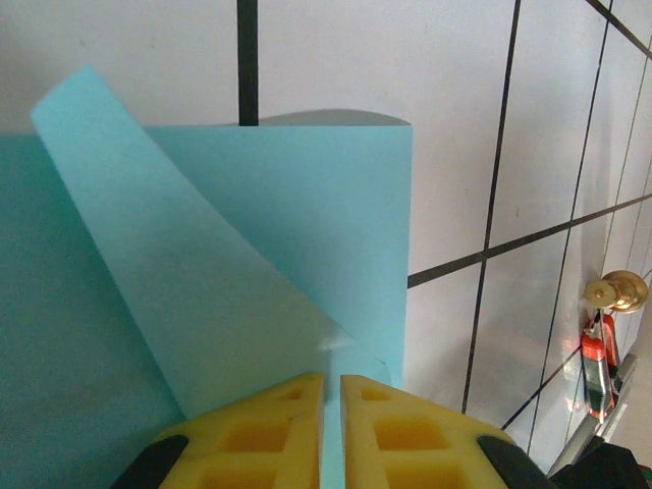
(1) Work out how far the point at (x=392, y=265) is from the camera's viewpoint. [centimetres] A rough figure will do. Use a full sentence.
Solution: From the lens, the point at (x=392, y=265) is about 11 cm away.
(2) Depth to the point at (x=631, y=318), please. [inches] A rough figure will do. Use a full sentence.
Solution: The point at (x=631, y=318) sits 18 in from the camera.
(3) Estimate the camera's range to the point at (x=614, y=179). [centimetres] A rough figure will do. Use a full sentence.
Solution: The estimated depth of the point at (x=614, y=179) from the camera is 26 cm.
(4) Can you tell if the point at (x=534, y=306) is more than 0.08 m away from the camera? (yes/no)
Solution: yes
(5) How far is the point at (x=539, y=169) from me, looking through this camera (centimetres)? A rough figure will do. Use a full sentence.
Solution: Seen from the camera, the point at (x=539, y=169) lies at a depth of 17 cm.
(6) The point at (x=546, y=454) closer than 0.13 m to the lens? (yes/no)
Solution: no
